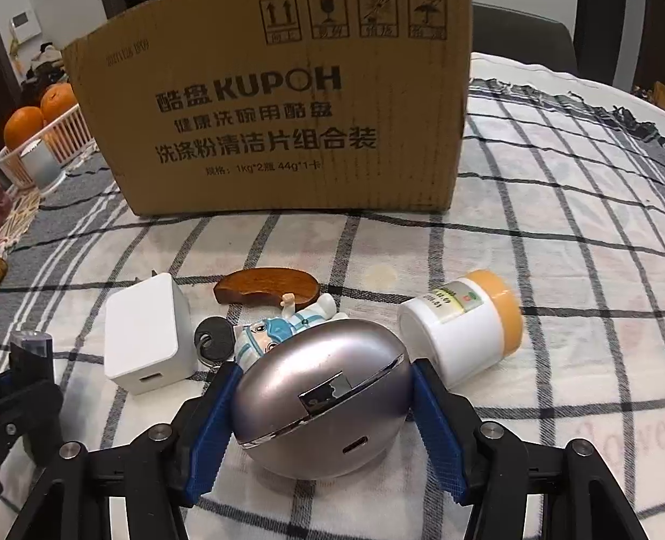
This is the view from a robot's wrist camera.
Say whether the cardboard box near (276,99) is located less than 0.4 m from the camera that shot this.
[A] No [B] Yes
[B]

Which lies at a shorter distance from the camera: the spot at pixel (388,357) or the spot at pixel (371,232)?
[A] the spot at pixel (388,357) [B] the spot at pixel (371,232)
[A]

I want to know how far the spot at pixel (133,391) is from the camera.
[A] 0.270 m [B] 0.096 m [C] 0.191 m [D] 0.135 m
[D]

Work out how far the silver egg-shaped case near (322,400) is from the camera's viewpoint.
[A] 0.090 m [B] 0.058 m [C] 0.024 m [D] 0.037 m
[A]

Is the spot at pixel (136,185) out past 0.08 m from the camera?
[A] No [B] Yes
[B]

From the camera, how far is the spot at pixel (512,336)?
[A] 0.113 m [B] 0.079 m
[A]

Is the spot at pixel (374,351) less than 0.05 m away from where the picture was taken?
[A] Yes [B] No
[B]

